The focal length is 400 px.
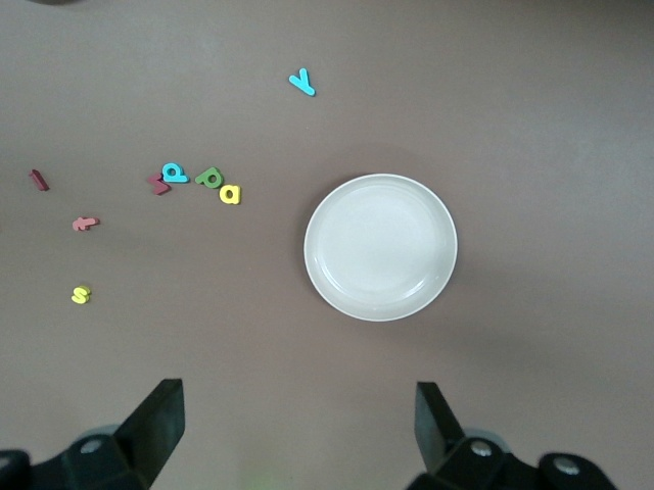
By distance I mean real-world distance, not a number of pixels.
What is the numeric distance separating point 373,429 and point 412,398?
8.0 cm

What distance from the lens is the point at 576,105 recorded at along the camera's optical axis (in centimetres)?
48.7

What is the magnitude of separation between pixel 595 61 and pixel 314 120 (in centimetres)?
34.9

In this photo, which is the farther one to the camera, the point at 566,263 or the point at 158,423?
the point at 566,263

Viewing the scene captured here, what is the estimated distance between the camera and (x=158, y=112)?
0.506 meters

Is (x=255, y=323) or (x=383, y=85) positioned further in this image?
(x=255, y=323)

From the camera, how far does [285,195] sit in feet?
1.727

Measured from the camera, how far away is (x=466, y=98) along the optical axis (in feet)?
1.605

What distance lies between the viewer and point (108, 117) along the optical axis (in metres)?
0.509

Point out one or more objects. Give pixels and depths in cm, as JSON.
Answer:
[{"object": "beige plate", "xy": [380, 248], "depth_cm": 53.4}]

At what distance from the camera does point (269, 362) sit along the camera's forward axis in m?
0.588

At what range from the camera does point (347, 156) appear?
1.678ft

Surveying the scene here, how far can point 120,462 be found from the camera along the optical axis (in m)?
0.102

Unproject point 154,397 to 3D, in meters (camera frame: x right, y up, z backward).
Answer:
(-0.059, -0.051, -0.132)

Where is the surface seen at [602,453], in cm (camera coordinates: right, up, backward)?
(41.9, -31.8, -60.1)

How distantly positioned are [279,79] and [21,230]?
419mm

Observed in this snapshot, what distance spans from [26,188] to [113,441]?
569 mm

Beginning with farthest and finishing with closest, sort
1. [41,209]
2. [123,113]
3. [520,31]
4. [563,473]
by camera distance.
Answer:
[41,209] > [123,113] > [520,31] > [563,473]
